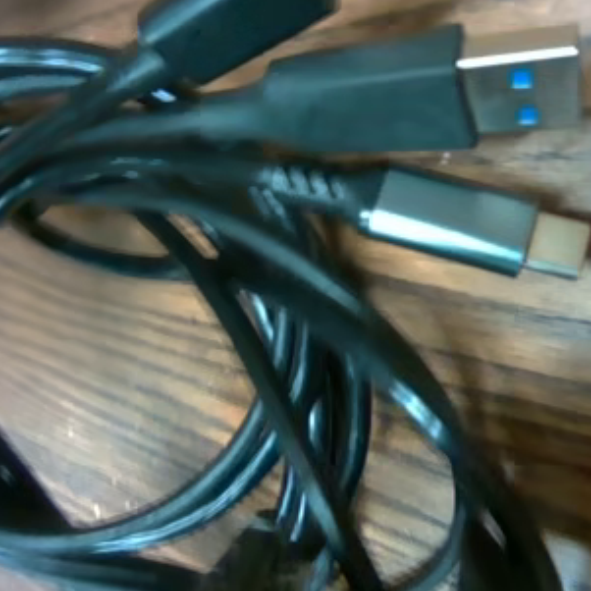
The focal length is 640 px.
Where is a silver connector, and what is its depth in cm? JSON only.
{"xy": [517, 63], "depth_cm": 6.8}
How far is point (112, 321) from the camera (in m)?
0.152
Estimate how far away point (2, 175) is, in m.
0.101
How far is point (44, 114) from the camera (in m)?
0.093
